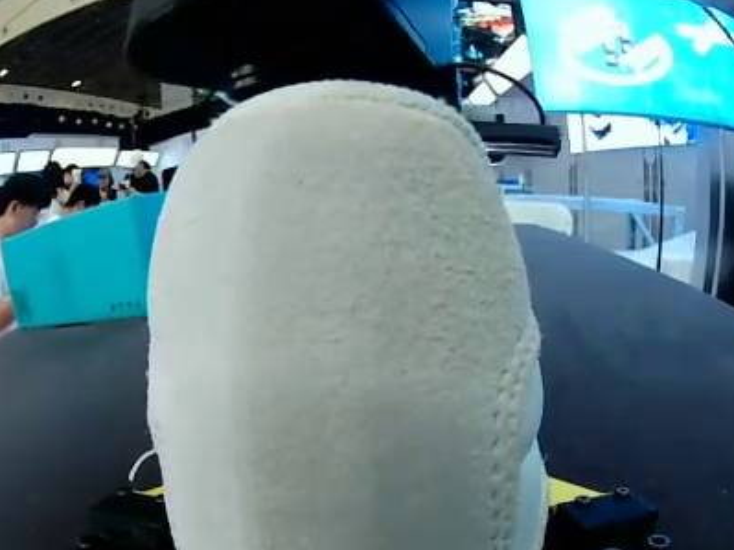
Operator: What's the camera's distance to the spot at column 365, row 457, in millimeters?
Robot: 43 mm from the camera.
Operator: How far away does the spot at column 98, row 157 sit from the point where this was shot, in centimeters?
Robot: 570.4 cm.
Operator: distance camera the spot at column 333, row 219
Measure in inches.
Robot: 1.9 in or so.
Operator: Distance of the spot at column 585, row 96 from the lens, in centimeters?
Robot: Approximately 130.9 cm.
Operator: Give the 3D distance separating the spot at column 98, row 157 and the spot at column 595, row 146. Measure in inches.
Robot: ~304.2 in
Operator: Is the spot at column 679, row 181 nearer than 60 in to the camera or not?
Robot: No.
